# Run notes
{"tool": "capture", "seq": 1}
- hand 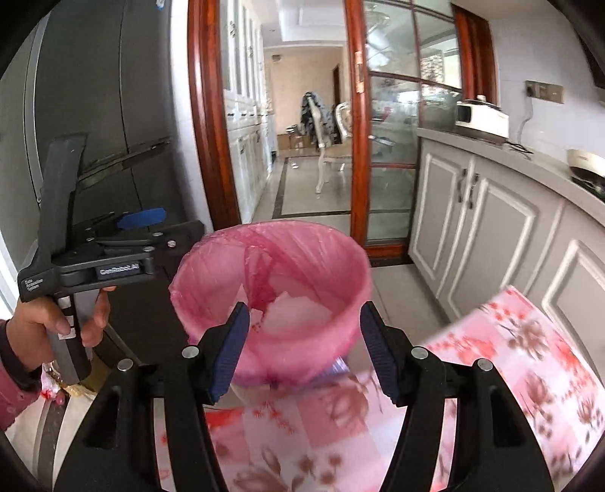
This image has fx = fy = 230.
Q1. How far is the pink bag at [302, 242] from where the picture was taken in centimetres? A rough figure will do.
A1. About 36 centimeters

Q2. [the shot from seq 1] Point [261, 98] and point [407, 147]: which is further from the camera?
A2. Point [261, 98]

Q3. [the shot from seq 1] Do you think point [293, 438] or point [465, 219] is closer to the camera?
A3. Point [293, 438]

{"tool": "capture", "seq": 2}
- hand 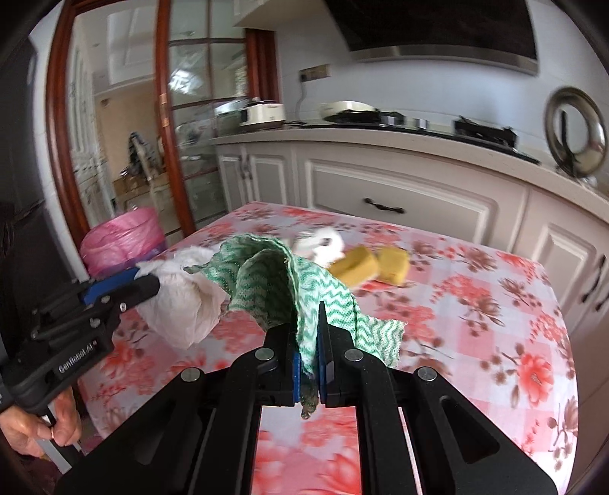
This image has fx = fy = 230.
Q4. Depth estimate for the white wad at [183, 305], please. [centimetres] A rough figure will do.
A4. About 15 centimeters

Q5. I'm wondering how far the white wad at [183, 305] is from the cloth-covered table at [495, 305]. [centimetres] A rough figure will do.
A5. About 39 centimeters

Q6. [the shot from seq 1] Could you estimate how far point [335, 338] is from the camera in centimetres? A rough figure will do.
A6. About 19 centimeters

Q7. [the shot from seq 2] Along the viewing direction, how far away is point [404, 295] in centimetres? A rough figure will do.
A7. About 31 centimeters

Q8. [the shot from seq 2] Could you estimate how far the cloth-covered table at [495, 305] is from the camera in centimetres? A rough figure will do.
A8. About 26 centimeters

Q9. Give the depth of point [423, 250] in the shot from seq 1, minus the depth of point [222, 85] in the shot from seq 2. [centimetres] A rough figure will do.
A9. -21 centimeters

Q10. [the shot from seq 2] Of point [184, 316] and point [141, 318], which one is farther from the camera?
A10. Point [141, 318]

